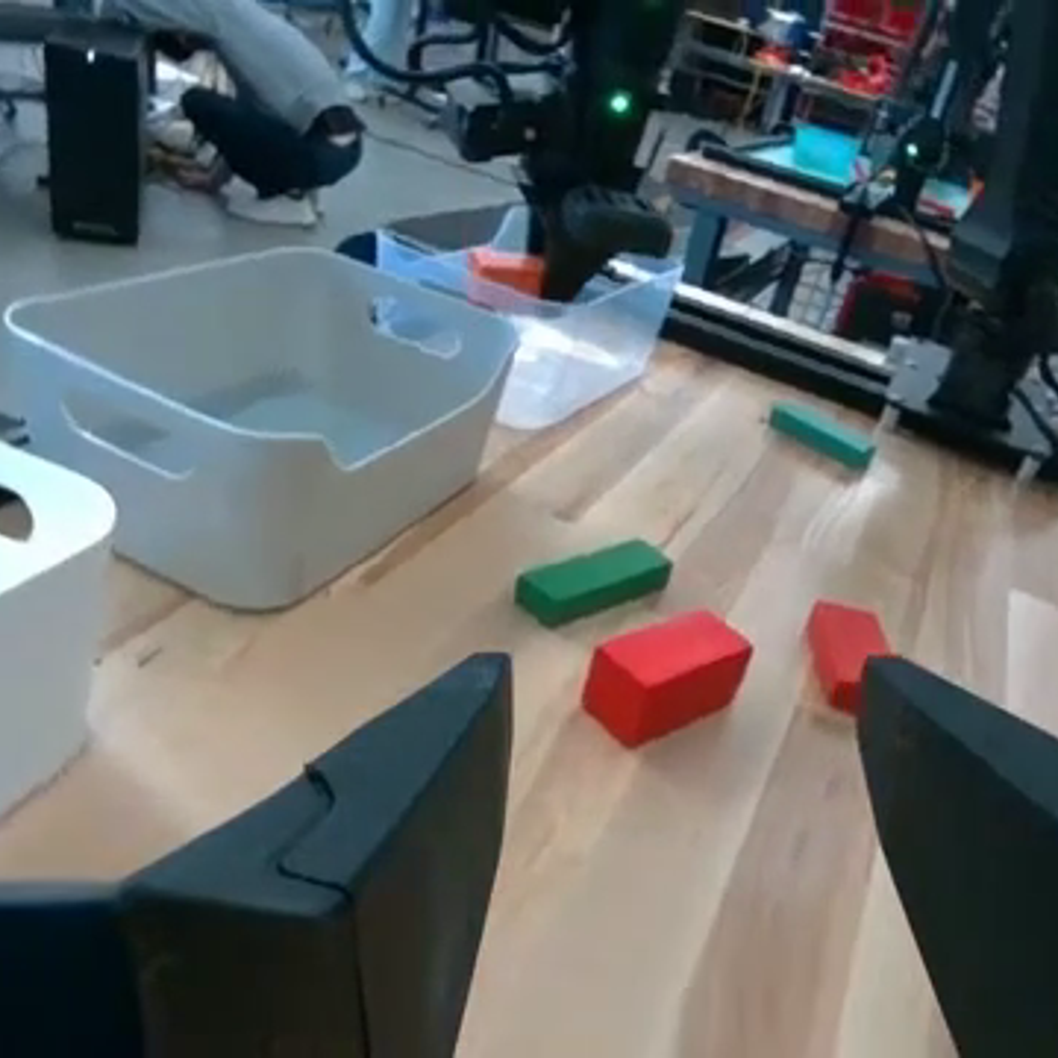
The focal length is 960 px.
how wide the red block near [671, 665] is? Probably around 3.9 centimetres.
